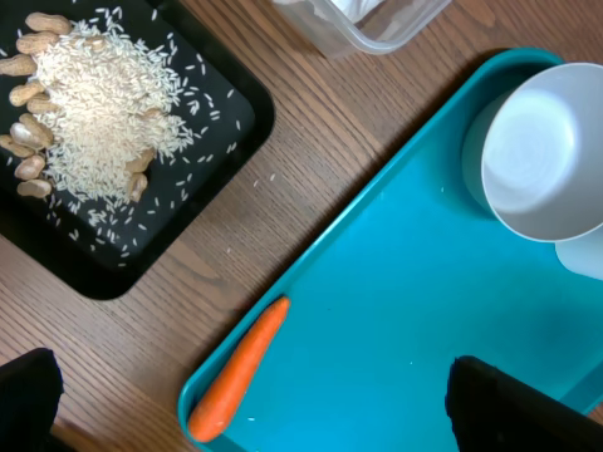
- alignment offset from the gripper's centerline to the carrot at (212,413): left by 0.033m / down by 0.201m
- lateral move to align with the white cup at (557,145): right by 0.236m
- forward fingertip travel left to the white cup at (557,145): 0.241m
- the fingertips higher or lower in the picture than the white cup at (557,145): lower
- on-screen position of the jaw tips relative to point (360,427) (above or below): above
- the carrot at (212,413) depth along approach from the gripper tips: 0.152m
